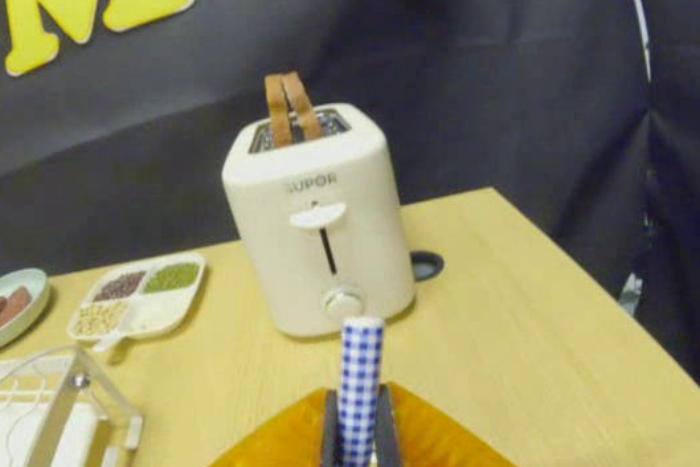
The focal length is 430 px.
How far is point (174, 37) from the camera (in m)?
0.503
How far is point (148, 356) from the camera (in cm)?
34.2
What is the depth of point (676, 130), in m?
0.526
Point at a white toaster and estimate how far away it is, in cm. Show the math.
Pixel: (315, 200)
Opposite edges: (241, 239), (398, 202)
Size in pixels = √((398 - 241)² + (239 - 202)²) = 161 px
Actual size ≈ 11.1 cm
Distance = focal length × actual size / size in pixels = 430 × 11.1 / 161 = 29.6 cm
